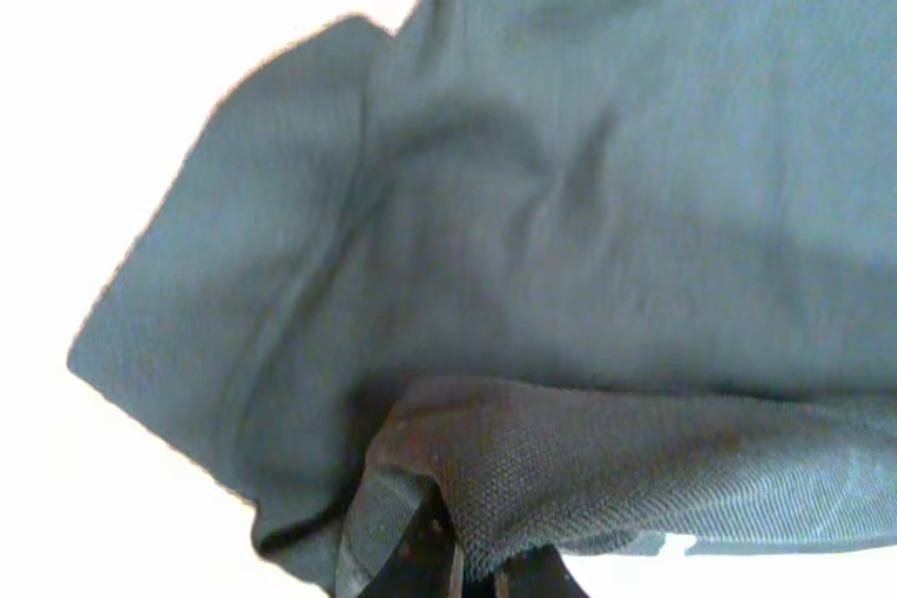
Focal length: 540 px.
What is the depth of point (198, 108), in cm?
19.3
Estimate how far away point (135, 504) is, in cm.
19.2
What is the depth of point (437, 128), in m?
0.21
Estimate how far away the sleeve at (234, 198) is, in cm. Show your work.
Actual size ≈ 14.4 cm
Opposite edges: (158, 434), (282, 54)
Apparent size = √((282 - 158)² + (434 - 54)²) = 400 px
Distance = focal length × actual size / apparent size = 540 × 14.4 / 400 = 19.4 cm
